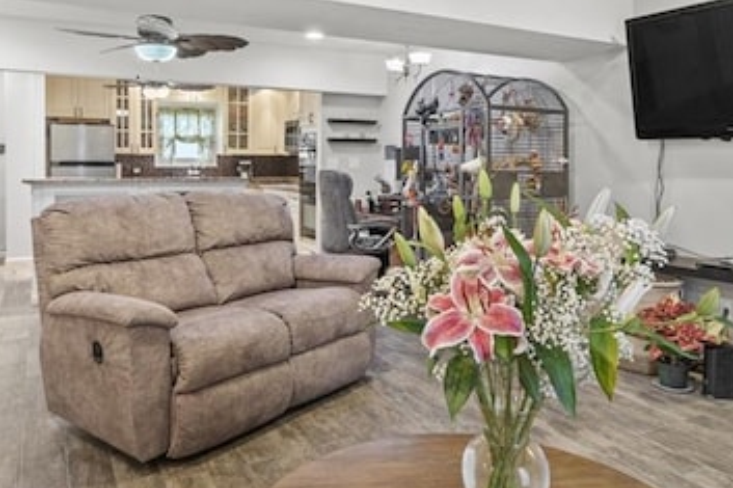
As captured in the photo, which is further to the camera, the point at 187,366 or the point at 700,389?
the point at 700,389

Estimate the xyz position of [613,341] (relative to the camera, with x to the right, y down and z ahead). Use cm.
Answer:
(44, 17, 107)

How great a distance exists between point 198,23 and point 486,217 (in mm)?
5473

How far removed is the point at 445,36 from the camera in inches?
149

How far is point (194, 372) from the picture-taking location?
100 inches

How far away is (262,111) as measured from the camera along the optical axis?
9667 mm

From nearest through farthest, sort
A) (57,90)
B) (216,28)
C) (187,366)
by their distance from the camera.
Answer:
1. (187,366)
2. (216,28)
3. (57,90)

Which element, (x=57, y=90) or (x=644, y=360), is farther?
(x=57, y=90)

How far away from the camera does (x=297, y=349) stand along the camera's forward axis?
304 cm

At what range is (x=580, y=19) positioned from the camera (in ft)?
12.5

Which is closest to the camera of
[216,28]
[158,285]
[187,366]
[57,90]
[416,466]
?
[416,466]

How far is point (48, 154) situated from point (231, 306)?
6.00 m

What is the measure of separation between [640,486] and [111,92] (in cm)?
859

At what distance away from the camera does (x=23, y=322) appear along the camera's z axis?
15.8 ft

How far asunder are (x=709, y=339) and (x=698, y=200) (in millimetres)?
999

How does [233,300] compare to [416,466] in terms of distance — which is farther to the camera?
[233,300]

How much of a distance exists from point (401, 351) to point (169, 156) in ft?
21.1

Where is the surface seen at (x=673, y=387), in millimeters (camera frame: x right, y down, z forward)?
(1754, 795, 3461)

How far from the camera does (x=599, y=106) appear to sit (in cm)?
444

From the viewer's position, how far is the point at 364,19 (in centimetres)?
339

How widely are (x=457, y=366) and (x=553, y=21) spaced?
325 cm

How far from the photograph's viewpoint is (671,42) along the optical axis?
3.44 meters

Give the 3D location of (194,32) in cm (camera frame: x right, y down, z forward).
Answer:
(-182, -226, 611)
